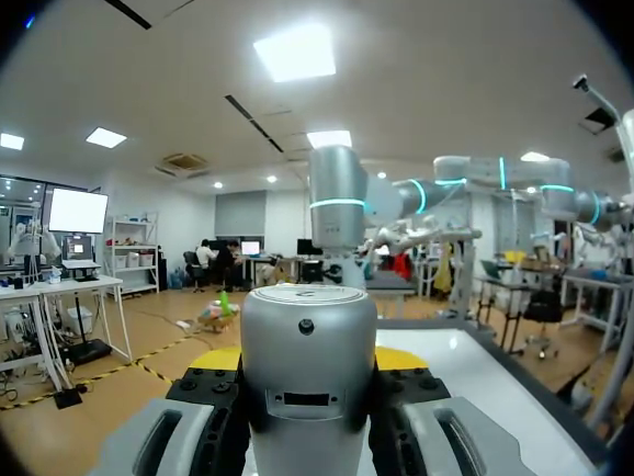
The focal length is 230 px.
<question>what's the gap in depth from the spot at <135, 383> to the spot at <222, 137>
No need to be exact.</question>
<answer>6 feet.</answer>
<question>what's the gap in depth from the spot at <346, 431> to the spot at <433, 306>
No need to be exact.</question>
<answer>11 feet.</answer>
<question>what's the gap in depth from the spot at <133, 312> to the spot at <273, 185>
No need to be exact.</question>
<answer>8 feet.</answer>
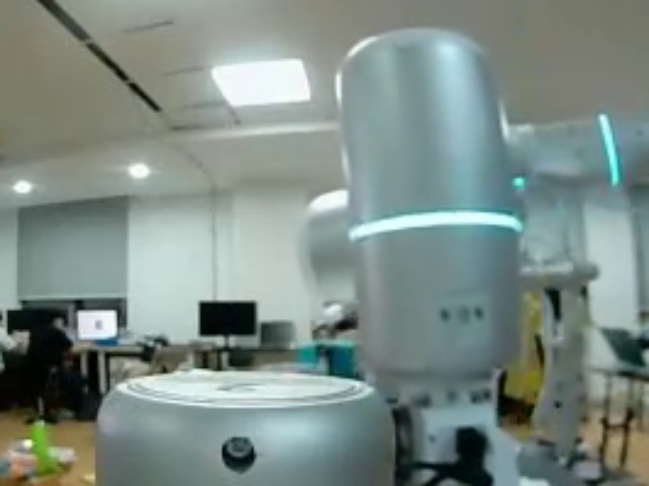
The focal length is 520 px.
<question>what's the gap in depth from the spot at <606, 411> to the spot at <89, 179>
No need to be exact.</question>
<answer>8 feet.</answer>
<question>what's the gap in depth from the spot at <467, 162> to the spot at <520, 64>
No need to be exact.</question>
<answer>10 feet.</answer>
